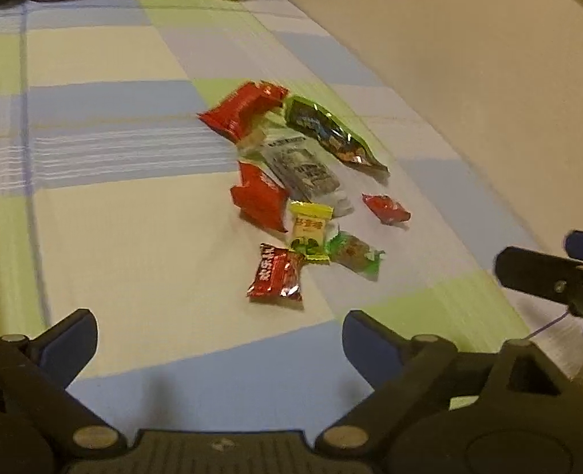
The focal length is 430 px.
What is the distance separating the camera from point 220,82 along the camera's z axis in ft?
1.443

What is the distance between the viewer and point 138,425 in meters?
0.196

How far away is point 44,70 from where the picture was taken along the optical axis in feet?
1.202

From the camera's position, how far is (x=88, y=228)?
0.867ft

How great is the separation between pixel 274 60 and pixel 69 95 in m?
0.269

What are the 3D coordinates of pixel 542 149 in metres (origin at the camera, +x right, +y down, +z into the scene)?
(0.285, -0.090, 0.414)

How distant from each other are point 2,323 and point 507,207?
19.84 inches

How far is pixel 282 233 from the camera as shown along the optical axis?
1.044 feet

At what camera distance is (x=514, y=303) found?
1.168 feet

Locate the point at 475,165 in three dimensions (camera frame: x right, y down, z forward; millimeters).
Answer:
(232, -85, 495)

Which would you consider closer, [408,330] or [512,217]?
[408,330]

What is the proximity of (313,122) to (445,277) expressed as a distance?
7.33 inches

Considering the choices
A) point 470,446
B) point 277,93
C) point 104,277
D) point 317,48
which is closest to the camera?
point 470,446

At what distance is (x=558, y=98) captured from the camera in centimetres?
38.1

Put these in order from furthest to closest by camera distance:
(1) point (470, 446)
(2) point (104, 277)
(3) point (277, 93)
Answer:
(3) point (277, 93) → (2) point (104, 277) → (1) point (470, 446)

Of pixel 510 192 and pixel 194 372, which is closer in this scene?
pixel 194 372

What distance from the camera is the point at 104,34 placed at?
1.464ft

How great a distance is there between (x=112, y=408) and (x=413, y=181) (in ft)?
1.139

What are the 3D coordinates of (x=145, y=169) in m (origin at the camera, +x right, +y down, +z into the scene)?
(-0.113, -0.052, 0.317)

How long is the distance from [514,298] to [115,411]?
0.342 metres

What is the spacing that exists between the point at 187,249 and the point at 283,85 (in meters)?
0.277

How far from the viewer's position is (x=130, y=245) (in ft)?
0.878

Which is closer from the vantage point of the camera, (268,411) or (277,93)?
(268,411)
